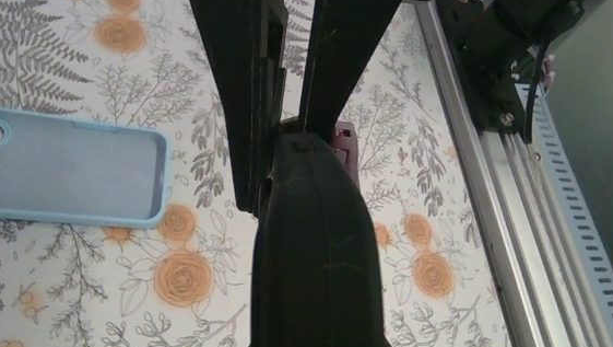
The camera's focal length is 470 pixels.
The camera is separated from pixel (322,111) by 128 mm.
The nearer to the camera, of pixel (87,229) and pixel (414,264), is pixel (87,229).
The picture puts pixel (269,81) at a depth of 128 mm.
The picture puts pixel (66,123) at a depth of 338 mm.
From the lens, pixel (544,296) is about 423 mm away.
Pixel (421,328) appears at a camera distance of 368 mm.
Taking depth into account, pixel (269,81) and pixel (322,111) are 16 mm apart.
